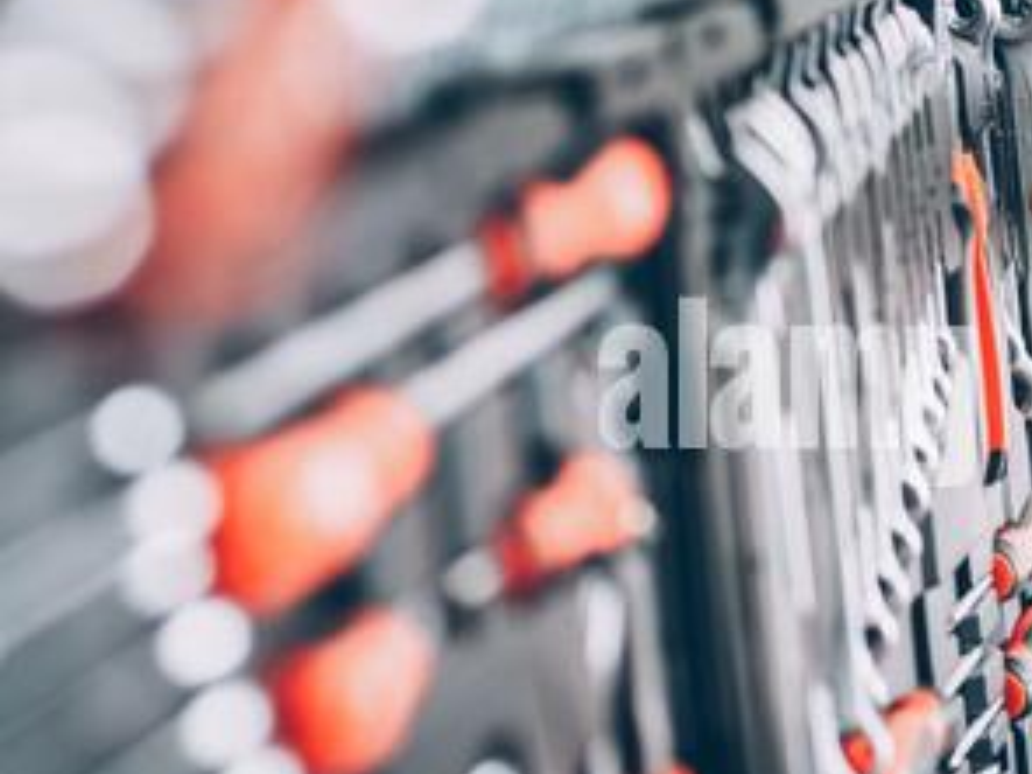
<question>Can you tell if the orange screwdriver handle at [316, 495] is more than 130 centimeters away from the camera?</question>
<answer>no</answer>
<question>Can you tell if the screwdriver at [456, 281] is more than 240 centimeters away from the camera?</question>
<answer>no</answer>
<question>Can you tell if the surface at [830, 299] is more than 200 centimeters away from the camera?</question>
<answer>no</answer>
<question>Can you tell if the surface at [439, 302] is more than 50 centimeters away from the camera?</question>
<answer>yes</answer>
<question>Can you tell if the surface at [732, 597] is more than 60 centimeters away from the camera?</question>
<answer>yes</answer>
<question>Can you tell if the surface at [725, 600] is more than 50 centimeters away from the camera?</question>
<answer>yes</answer>
